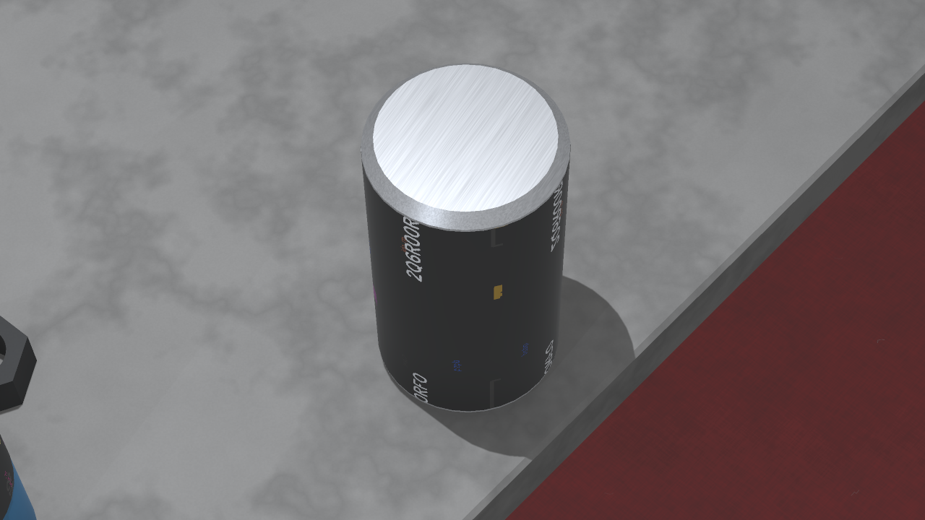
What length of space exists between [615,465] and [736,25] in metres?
0.884

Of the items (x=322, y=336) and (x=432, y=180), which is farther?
(x=322, y=336)

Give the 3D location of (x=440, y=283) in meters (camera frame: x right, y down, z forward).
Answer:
(-0.007, 0.007, 0.594)

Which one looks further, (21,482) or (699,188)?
(699,188)

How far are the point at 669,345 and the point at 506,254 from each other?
0.464ft

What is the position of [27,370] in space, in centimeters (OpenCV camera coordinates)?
(-15.7, 4.0, 67.1)

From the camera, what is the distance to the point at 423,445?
0.659 meters

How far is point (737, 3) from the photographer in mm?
773

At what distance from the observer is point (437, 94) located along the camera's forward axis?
0.591 m

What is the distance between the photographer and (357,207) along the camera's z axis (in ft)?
2.351

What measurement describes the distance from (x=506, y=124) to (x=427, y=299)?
6.4 centimetres

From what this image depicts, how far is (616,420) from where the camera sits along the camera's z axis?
64.22 inches

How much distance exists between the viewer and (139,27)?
30.25 inches

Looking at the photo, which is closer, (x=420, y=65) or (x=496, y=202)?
(x=496, y=202)

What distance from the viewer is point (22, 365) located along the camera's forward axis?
0.664 meters

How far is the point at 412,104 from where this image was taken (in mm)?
589

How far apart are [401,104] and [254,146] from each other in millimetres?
158

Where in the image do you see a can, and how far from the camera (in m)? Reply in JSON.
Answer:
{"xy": [467, 232], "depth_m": 0.568}
